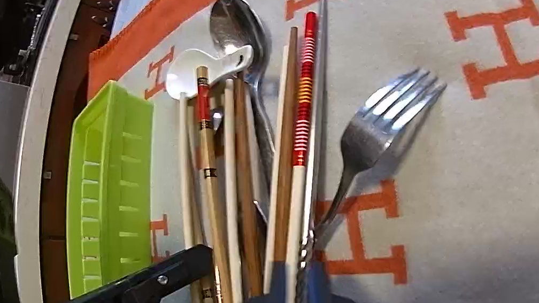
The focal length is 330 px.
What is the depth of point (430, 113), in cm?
12.7
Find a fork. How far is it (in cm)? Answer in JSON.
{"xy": [391, 107], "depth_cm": 12.7}
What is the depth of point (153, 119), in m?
0.260
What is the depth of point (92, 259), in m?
0.282
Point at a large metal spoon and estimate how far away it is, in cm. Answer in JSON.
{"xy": [234, 25], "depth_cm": 18.2}
